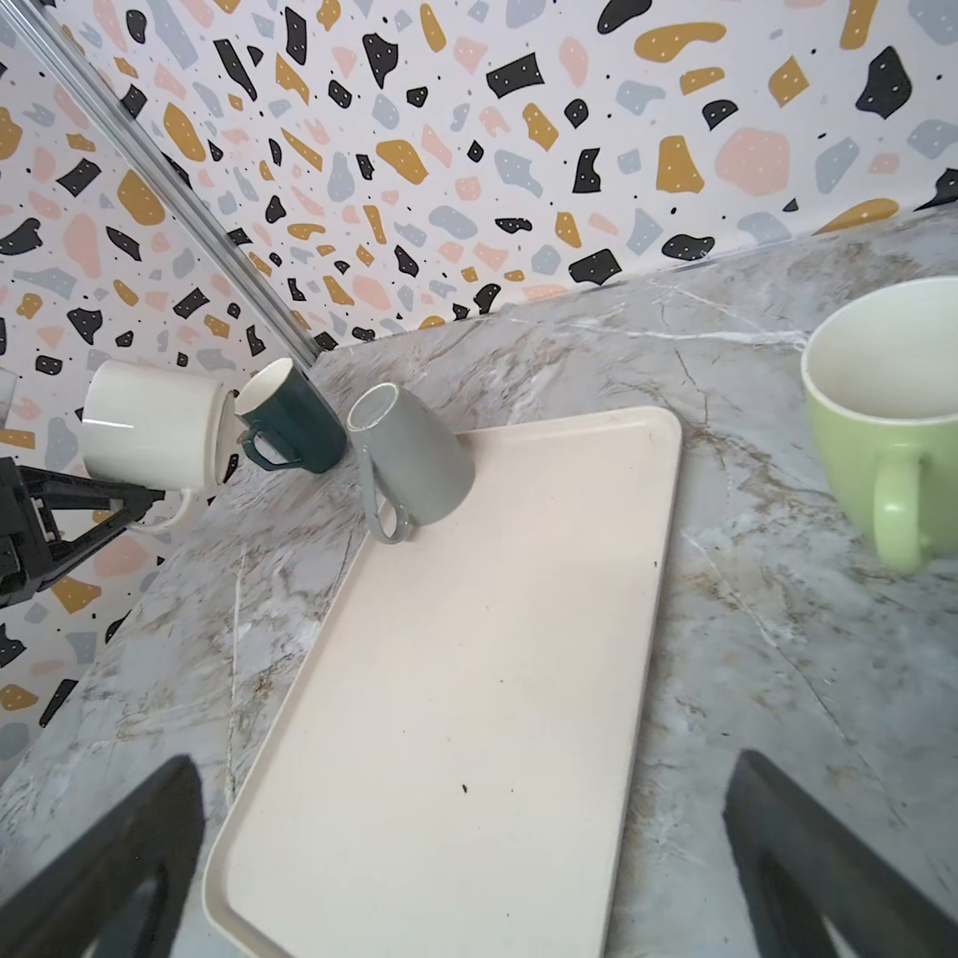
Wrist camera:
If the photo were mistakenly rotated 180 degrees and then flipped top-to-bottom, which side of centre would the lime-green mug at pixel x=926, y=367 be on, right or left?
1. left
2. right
1
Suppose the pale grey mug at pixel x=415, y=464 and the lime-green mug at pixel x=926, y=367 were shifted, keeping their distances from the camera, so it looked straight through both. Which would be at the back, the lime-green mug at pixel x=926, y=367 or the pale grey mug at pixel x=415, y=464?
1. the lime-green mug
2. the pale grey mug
2
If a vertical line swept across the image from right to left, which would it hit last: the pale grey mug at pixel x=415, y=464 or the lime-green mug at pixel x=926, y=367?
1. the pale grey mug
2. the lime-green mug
1
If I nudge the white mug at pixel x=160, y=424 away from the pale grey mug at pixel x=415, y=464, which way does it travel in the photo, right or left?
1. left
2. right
1
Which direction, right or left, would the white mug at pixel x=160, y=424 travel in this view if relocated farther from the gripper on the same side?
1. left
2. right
1
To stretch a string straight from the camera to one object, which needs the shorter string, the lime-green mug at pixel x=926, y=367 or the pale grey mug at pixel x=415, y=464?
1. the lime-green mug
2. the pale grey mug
1
